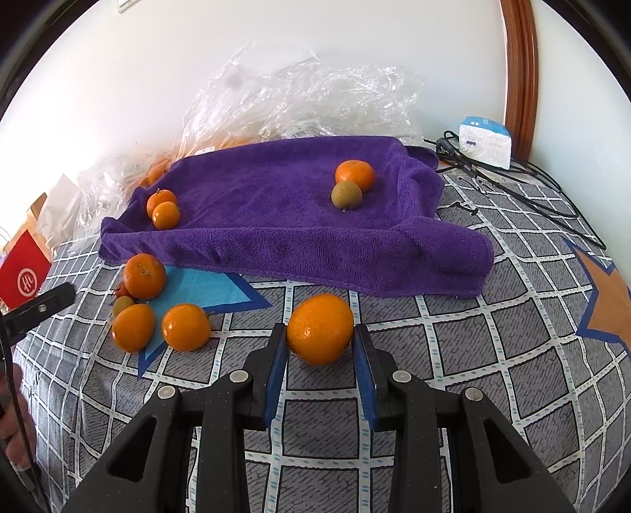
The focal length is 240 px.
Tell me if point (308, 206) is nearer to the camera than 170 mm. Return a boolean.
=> False
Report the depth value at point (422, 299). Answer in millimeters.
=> Approximately 146 mm.
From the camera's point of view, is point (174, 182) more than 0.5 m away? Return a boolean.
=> False
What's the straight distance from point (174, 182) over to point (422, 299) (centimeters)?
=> Approximately 35.6 cm.
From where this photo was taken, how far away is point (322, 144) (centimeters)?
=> Approximately 28.9 cm.
